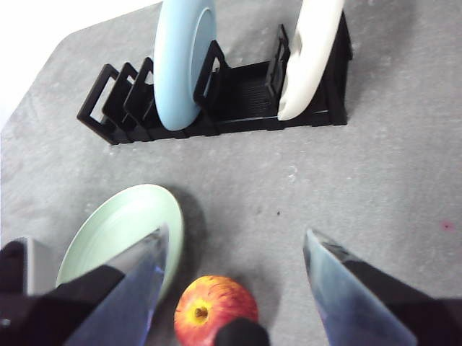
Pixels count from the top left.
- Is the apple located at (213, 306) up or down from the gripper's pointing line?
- In the gripper's own frame, the vertical direction toward the apple located at (213, 306) is down.
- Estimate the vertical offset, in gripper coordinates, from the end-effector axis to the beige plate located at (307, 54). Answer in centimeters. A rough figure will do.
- The up/down move of the end effector in its own frame that lines it up with the beige plate located at (307, 54) is 7 centimeters up.
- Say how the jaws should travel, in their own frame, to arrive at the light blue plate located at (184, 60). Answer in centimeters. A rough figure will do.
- It's 6 centimeters to the left, 6 centimeters up and 26 centimeters forward.
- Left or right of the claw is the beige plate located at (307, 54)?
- The answer is right.
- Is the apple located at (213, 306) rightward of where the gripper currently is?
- no
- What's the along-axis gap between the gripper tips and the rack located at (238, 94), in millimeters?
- Approximately 376 millimeters.
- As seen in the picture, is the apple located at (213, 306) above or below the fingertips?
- In the picture, the apple located at (213, 306) is below the fingertips.
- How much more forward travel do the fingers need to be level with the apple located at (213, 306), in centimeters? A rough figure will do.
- Approx. 10 centimeters.
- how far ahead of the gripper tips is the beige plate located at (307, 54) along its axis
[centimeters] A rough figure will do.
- About 18 centimeters along the axis.
